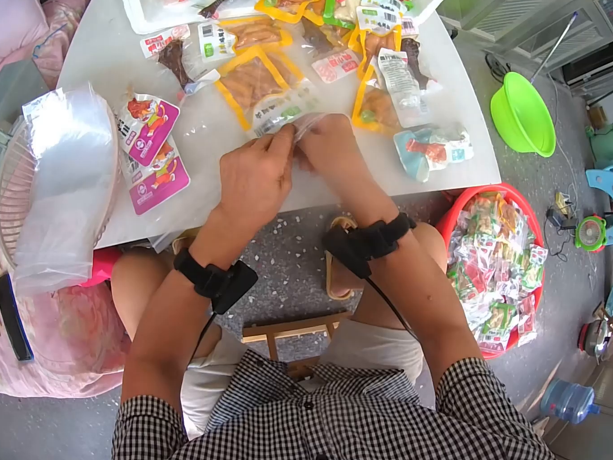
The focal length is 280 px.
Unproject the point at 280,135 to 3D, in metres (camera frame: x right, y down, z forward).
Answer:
(-0.028, -0.098, 0.274)

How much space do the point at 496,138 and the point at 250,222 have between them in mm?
1330

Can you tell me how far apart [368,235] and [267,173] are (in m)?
0.124

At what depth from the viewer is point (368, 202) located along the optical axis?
0.278m

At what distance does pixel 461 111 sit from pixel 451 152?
0.376 feet

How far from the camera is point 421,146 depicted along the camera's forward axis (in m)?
0.372

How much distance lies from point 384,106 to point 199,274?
0.336m

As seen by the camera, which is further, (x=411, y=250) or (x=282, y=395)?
(x=282, y=395)

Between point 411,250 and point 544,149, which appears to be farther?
point 544,149

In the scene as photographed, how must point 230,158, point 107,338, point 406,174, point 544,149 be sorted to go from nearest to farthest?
point 230,158
point 406,174
point 107,338
point 544,149

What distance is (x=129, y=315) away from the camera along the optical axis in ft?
0.979

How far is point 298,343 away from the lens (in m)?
0.794

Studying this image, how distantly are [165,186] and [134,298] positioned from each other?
146 mm

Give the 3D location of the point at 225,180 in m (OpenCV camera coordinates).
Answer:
(-0.087, -0.053, 0.281)

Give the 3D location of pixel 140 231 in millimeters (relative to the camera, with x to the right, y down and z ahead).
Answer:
(-205, 0, 293)

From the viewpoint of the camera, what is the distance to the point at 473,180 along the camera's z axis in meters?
0.416

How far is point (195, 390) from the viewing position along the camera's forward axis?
12.66 inches

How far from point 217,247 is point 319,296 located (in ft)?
1.926

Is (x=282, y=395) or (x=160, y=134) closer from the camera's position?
(x=160, y=134)

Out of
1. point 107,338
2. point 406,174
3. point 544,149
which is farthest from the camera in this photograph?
point 544,149

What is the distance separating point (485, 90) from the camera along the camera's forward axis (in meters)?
1.094

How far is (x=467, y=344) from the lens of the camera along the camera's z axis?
26.3 centimetres

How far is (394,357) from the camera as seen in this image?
1.230 feet
